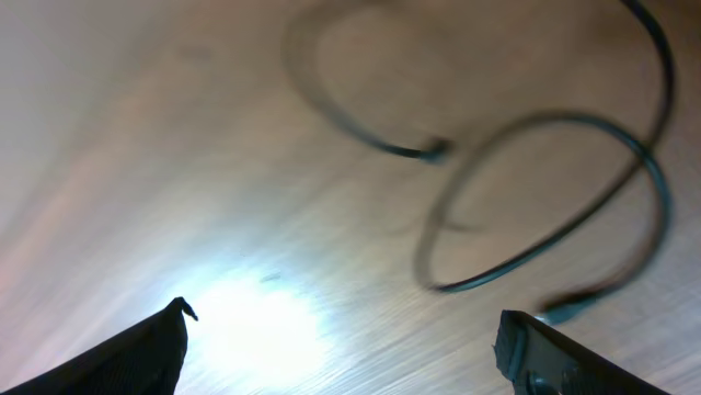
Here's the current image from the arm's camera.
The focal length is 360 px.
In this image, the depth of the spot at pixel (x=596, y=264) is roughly 10.1 inches.
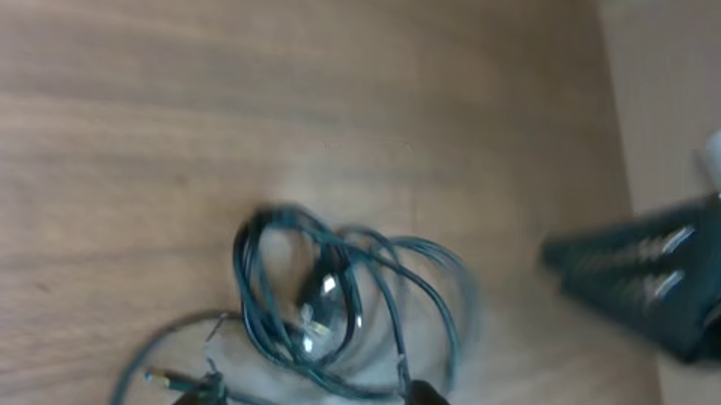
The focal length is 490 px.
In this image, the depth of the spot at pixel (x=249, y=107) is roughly 14.4 inches.
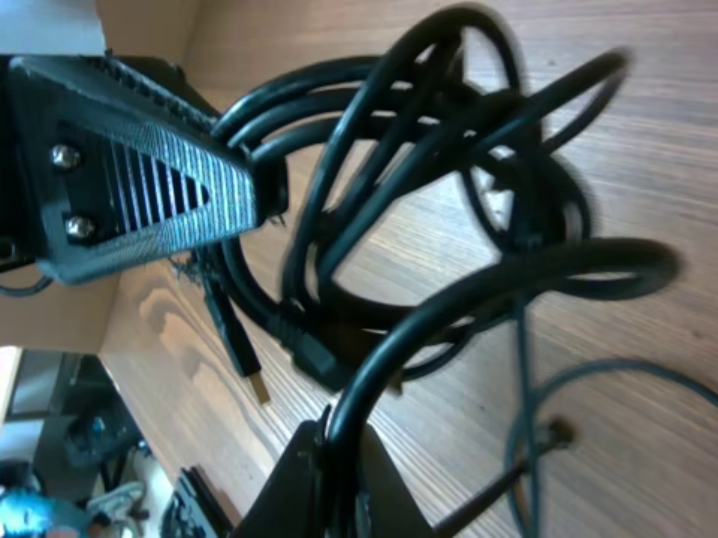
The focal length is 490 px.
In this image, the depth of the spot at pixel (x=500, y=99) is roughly 4.1 inches.
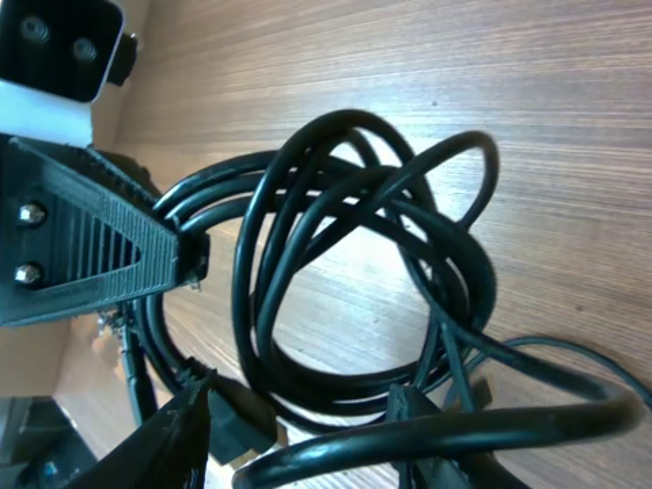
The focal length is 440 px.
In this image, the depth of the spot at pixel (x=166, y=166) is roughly 26.7 inches.
